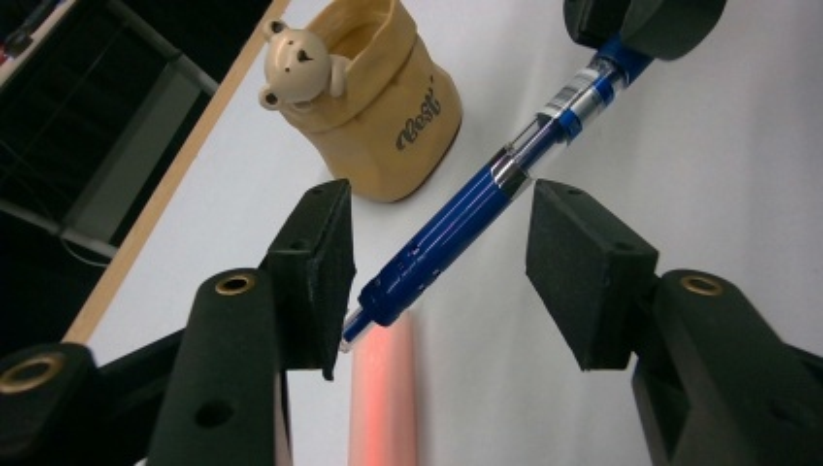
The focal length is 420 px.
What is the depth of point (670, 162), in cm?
16.9
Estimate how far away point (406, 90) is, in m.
0.20
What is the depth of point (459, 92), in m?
0.26
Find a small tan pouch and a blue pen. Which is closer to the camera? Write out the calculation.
Small tan pouch: pixel (381, 131), depth ~ 19.9 cm
Blue pen: pixel (492, 189), depth ~ 10.6 cm
Depths: 10.6 < 19.9
Closer to the camera: blue pen
